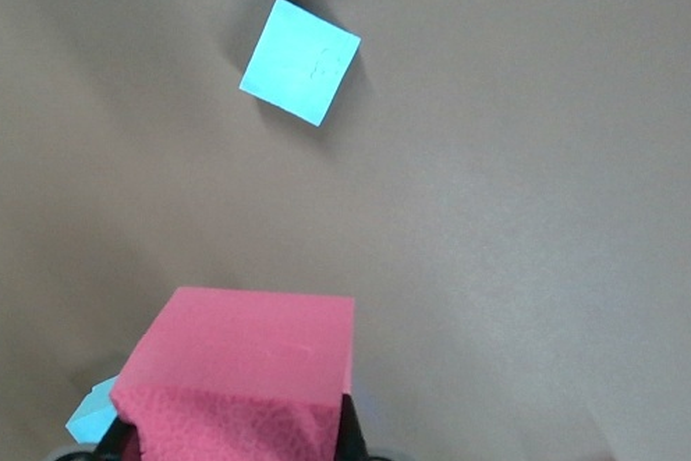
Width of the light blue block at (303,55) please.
about 57 millimetres

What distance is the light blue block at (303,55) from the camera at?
about 344 millimetres

